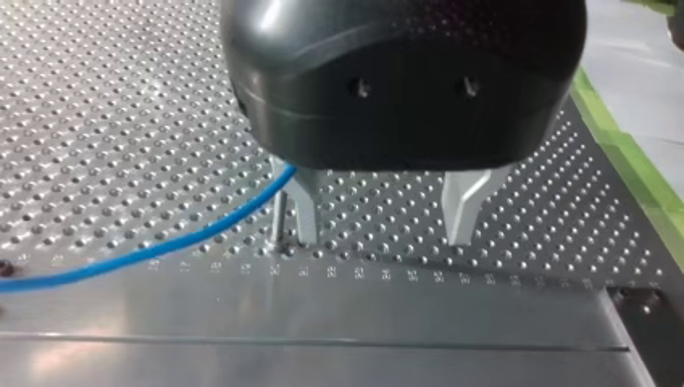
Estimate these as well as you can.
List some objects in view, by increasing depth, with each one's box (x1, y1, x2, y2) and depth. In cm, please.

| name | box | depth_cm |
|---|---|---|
| blue cable | [0, 166, 297, 293] | 29.5 |
| green tape | [571, 69, 684, 271] | 46.5 |

